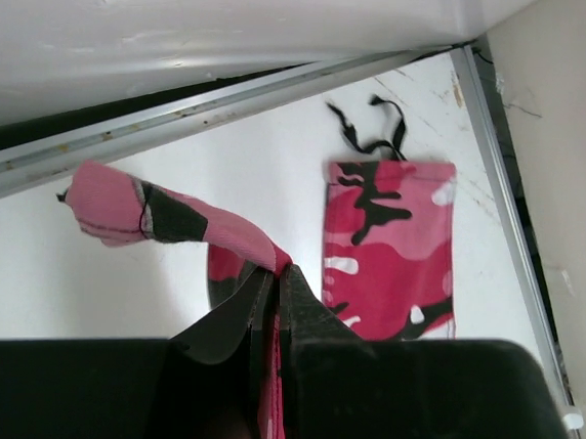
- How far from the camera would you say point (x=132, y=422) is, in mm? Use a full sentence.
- Point (x=132, y=422) has a depth from the camera of 31 millimeters.
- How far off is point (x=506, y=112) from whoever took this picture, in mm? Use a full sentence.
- The range from the camera to point (x=506, y=112) is 553 millimeters.
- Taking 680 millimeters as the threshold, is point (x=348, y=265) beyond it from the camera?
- No.
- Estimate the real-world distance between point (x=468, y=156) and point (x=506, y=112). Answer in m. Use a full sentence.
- A straight line from point (x=468, y=156) to point (x=506, y=112) would be 0.088 meters long.
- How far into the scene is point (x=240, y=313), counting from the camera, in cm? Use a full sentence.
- Relative to the camera, point (x=240, y=313) sits at a depth of 9.4 centimeters.
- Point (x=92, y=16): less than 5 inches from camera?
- No.
